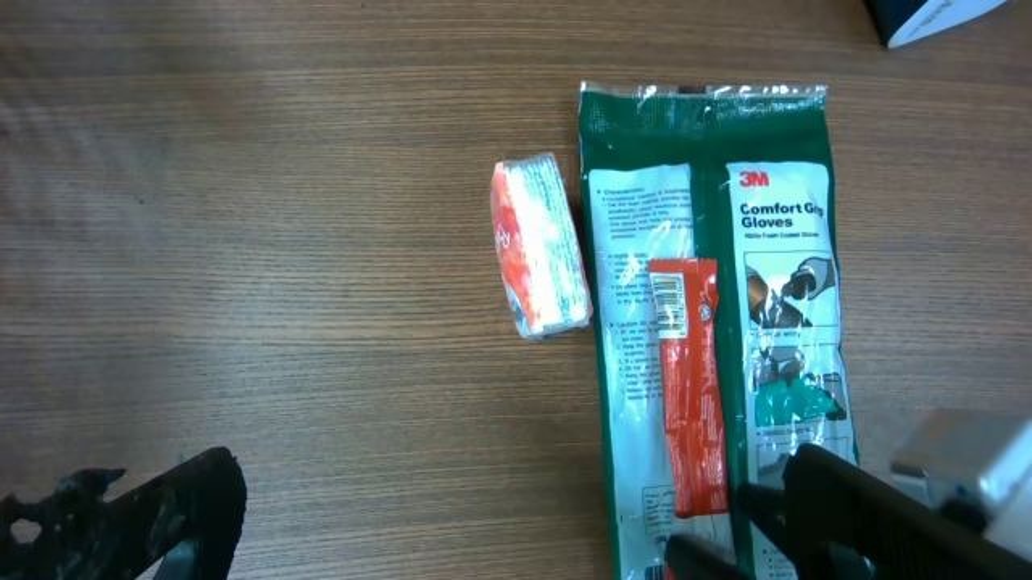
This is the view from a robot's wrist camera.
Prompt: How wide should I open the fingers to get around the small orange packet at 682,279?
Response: 2.7 cm

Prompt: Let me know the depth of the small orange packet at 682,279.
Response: 25.2 cm

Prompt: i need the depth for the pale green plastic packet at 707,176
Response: 26.4 cm

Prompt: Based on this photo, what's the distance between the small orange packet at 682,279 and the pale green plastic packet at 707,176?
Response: 5.6 cm

